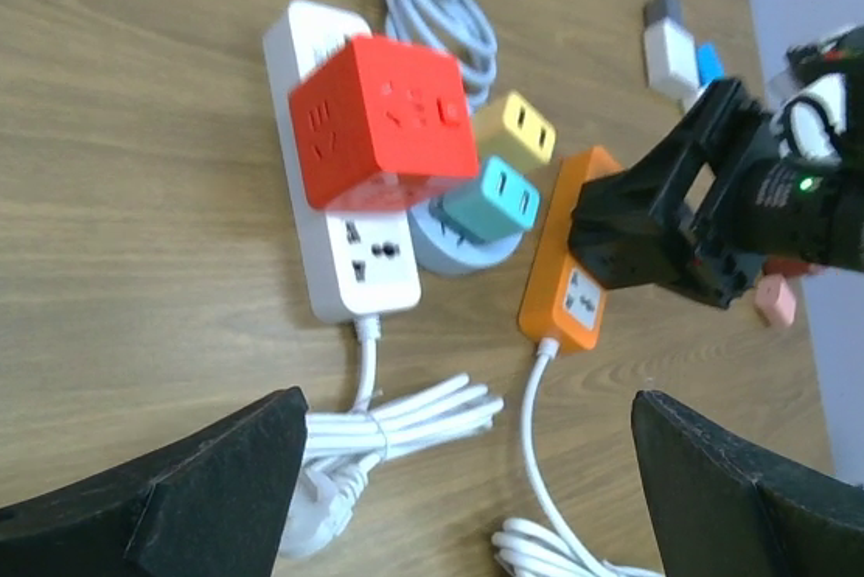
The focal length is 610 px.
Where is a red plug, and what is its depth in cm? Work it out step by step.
Pixel: (379, 115)
Endpoints: (364, 36), (398, 209)
Apparent size = sqrt((398 - 364)^2 + (209 - 36)^2) = 176 px
Actual size ≈ 7.8 cm
Depth = focal length * actual size / apparent size = 610 * 7.8 / 176 = 27.0 cm
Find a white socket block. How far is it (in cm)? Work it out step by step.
Pixel: (668, 44)
Endpoints: (666, 19), (676, 101)
Apparent size = sqrt((676 - 666)^2 + (101 - 19)^2) = 83 px
Actual size ≈ 7.6 cm
Depth = focal length * actual size / apparent size = 610 * 7.6 / 83 = 55.9 cm
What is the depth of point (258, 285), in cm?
29.3
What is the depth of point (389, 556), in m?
0.321
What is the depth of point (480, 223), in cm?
33.1
